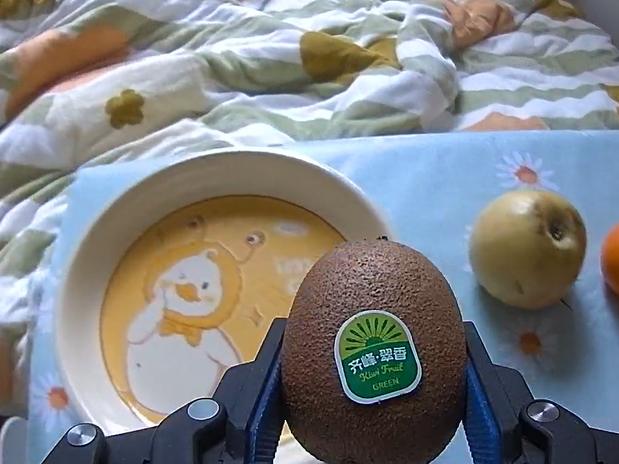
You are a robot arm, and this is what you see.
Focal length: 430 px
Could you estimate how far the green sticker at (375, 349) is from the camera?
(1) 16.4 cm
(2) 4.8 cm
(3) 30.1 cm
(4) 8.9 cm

4

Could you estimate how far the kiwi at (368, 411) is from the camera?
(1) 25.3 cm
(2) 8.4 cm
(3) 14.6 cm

2

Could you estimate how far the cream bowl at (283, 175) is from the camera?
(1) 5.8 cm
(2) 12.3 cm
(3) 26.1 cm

3

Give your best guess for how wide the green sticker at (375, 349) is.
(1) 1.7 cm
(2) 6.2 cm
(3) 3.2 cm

1

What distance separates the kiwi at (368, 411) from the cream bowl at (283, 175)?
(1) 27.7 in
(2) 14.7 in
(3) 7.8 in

3

